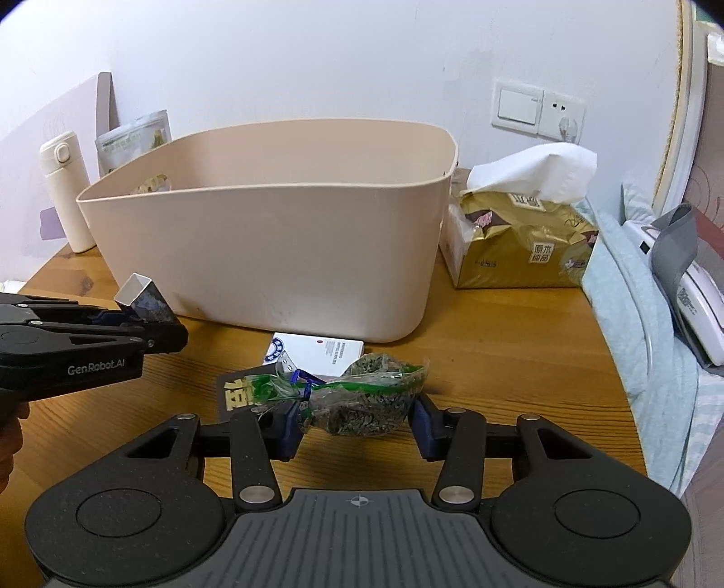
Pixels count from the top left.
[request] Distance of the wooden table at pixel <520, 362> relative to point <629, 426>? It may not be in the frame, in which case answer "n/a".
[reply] They're about 9.7 centimetres apart.
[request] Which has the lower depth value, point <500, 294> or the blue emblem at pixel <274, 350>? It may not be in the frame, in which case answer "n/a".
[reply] Going with the blue emblem at pixel <274, 350>.
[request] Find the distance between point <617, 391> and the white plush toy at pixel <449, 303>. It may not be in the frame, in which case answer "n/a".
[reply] n/a
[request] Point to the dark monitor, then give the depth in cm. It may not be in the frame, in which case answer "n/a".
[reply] n/a
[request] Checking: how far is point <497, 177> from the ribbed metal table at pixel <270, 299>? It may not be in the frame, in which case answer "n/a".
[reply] n/a
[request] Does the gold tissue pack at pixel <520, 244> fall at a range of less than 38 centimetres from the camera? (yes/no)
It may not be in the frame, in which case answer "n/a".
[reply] Yes.
